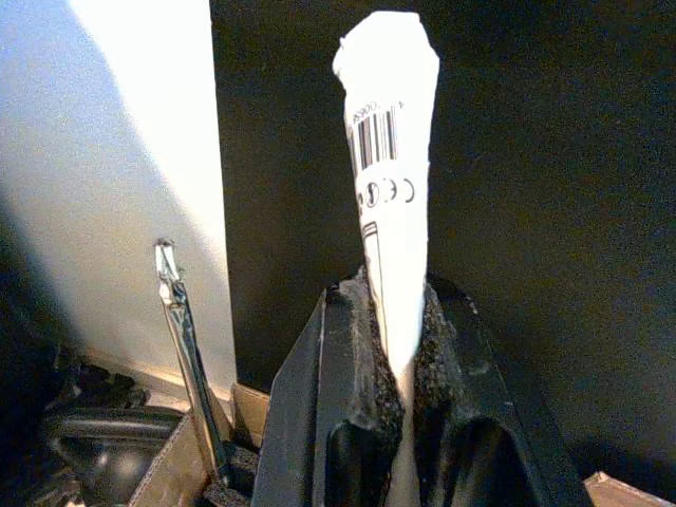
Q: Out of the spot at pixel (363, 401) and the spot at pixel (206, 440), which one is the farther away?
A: the spot at pixel (206, 440)
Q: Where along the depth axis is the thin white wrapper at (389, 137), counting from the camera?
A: about 76 mm
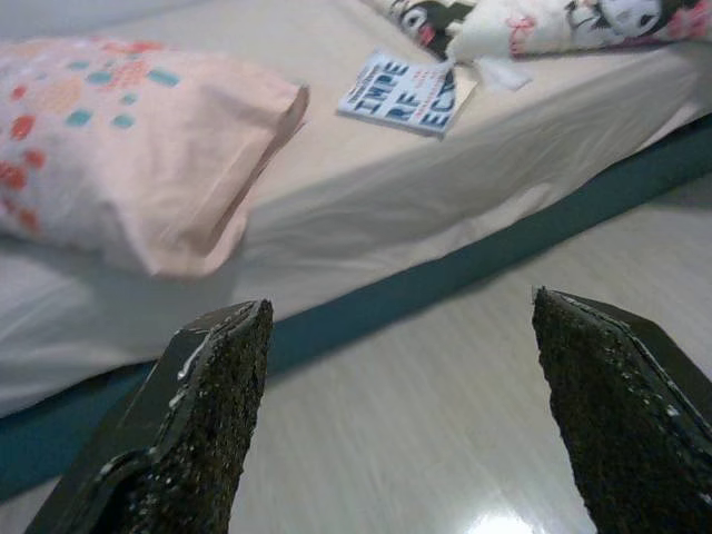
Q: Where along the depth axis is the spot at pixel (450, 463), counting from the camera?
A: about 748 mm
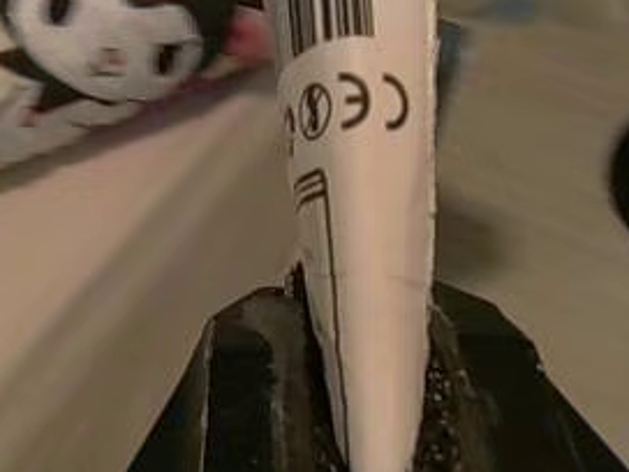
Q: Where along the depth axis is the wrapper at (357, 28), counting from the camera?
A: about 86 mm
